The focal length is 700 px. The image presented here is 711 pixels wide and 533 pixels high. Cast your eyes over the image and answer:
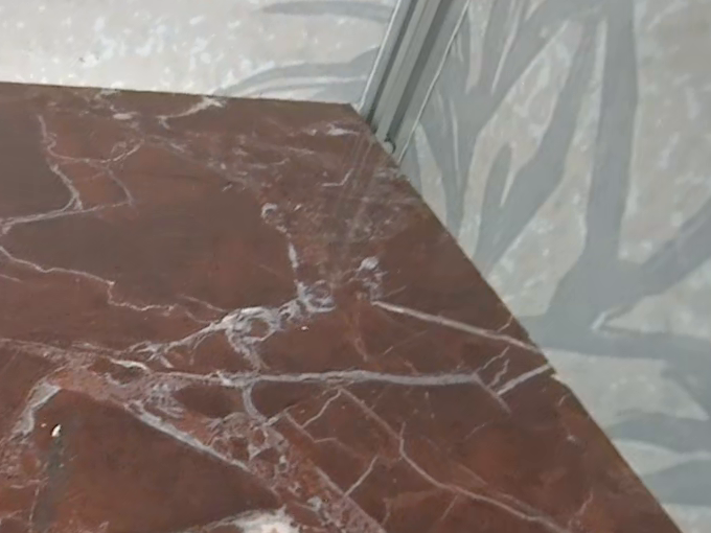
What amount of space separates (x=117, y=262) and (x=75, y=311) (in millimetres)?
42

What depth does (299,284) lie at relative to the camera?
0.369m

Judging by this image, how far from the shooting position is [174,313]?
1.045ft

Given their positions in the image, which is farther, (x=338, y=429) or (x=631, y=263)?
(x=631, y=263)

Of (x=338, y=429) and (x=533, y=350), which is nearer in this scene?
(x=338, y=429)

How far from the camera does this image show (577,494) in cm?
32.2

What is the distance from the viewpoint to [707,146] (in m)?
0.410

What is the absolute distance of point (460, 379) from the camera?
0.355 m

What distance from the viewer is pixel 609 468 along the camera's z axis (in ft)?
1.119

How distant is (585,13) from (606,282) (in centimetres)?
14.2

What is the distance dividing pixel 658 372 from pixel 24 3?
1.366 feet

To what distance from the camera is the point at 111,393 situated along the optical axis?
0.267m

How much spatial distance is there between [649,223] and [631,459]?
0.112 meters

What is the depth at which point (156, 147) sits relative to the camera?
428 millimetres

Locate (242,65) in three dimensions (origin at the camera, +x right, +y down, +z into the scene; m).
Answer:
(-0.087, -0.134, 0.542)

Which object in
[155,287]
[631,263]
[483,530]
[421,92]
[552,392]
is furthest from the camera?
[421,92]

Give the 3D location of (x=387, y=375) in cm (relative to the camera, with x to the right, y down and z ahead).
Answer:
(1.2, 4.7, 33.8)

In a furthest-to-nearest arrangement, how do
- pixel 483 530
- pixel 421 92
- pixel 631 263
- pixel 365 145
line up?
pixel 421 92 → pixel 365 145 → pixel 631 263 → pixel 483 530

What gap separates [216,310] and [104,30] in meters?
0.251

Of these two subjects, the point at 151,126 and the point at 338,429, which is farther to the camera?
the point at 151,126

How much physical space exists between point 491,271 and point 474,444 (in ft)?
0.683

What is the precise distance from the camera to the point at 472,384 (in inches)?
13.94

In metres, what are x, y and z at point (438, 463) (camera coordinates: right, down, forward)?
(0.031, 0.077, 0.306)
